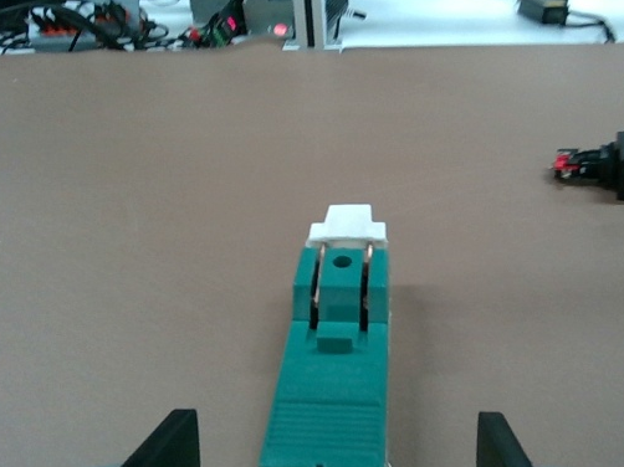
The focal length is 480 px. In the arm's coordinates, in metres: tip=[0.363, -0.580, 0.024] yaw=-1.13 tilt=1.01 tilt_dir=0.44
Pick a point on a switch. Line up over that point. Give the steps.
Switch: pixel (332, 376)
Spot straight below the gripper: (338, 446)
Error right in the image ~ -0.003 m
Error up in the image ~ 0.029 m
Image right, in the arm's axes = (cos(yaw), sin(yaw)) = (cos(-1.13), sin(-1.13)) = (0.427, -0.904)
Image up, in the arm's axes = (-sin(yaw), cos(yaw)) = (0.904, 0.427)
Move = error right * image right + error up * image up = -0.003 * (0.427, -0.904) + 0.029 * (0.904, 0.427) = (0.025, 0.015) m
Target = tip + move = (0.363, -0.580) + (0.025, 0.015) = (0.388, -0.565) m
Distance to move = sqrt(0.025**2 + 0.015**2) = 0.029 m
Lined up before the move (within 0.02 m)? 0.029 >= 0.02, so no
